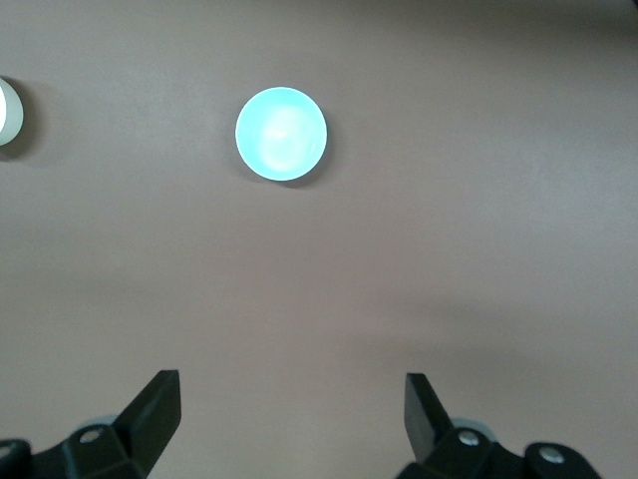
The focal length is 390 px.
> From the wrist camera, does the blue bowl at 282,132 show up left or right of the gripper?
left
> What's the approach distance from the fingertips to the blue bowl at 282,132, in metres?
0.391m
